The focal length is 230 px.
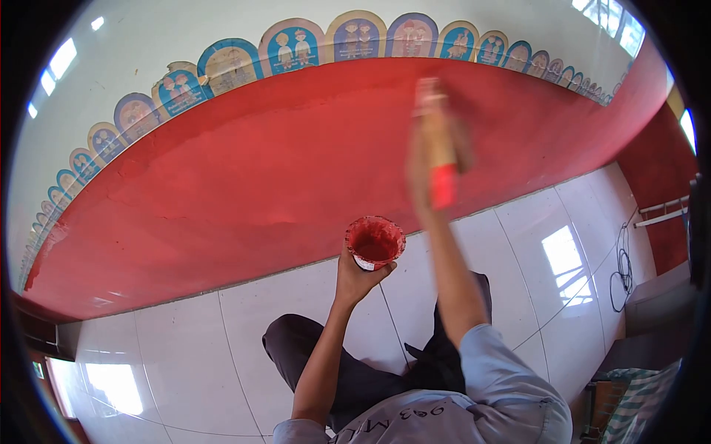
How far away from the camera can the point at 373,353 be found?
0.686 metres

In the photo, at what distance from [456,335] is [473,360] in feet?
0.283

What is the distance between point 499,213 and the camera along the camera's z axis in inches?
34.96

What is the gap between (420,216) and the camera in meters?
0.320

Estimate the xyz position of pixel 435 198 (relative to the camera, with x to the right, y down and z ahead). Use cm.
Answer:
(7.2, -3.0, 19.5)

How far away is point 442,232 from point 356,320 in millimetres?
532

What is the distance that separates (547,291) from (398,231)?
942 mm

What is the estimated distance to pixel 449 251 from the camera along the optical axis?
31.3 centimetres

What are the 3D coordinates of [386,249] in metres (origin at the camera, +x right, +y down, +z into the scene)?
(0.057, 0.034, 0.422)

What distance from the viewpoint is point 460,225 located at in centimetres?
86.9

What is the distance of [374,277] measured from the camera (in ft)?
1.199

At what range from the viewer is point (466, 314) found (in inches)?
12.55

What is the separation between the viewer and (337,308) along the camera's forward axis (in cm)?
36.9

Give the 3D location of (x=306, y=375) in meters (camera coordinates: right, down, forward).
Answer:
(-0.088, 0.256, 0.342)

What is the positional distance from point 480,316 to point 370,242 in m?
0.236

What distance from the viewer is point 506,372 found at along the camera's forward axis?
0.191 metres
